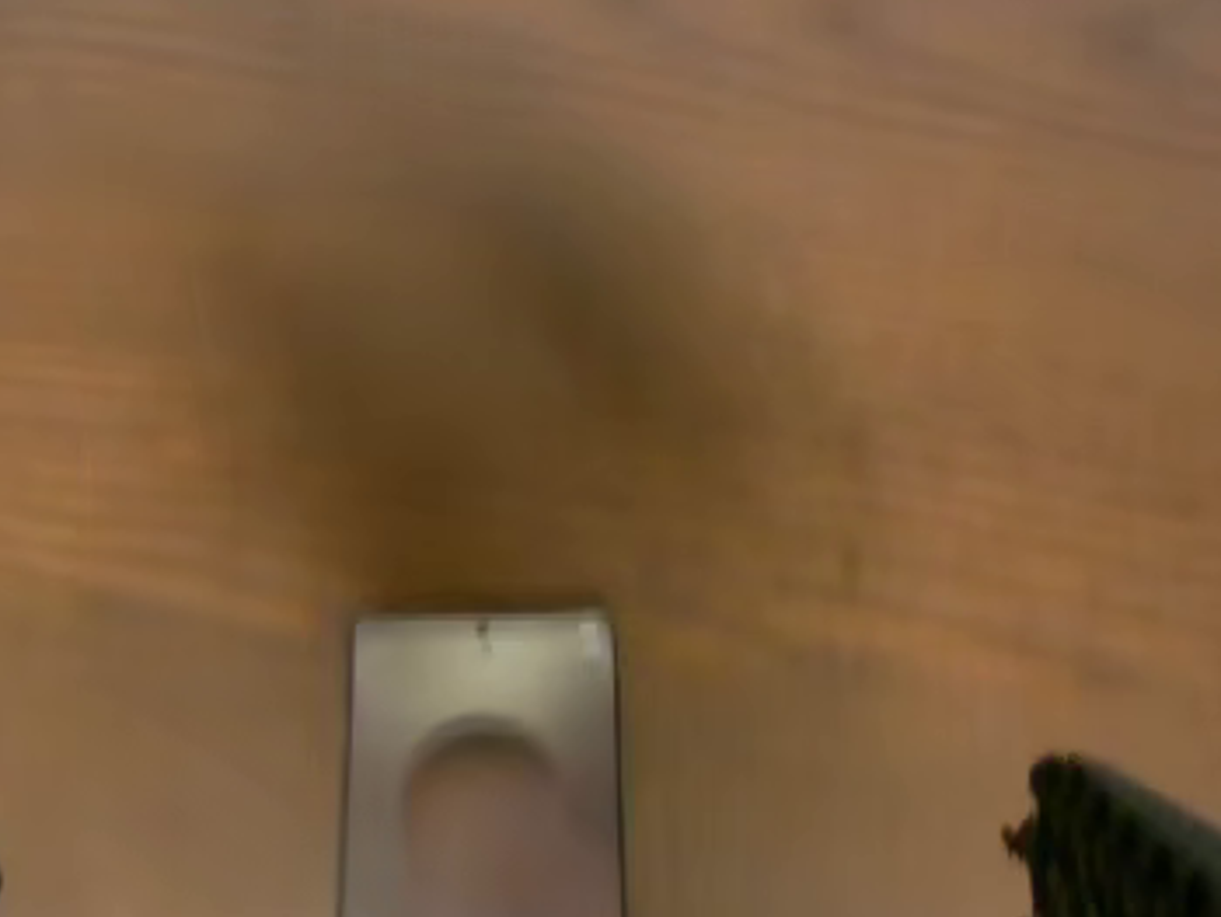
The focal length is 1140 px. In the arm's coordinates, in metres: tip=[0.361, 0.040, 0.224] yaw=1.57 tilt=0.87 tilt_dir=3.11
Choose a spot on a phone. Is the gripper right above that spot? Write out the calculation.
Phone: at (479, 831)
Where the gripper would land: (488, 880)
Gap right in the image ≈ -0.003 m
Gap up in the image ≈ 0.013 m
Image right, in the arm's axes = (cos(yaw), sin(yaw)) = (cos(1.57), sin(1.57)) = (0.001, 1.000)
Image up, in the arm's axes = (-sin(yaw), cos(yaw)) = (-1.000, 0.001)
Move = gap right · image right + gap up · image up = -0.003 · (0.001, 1.000) + 0.013 · (-1.000, 0.001) = (-0.013, -0.003) m
New position = tip + move = (0.361, 0.040) + (-0.013, -0.003) = (0.348, 0.037) m
Length of the move = √((-0.013)² + (-0.003)²) = 0.013 m
Lined up (within 0.02 m)? 0.013 < 0.02, so yes
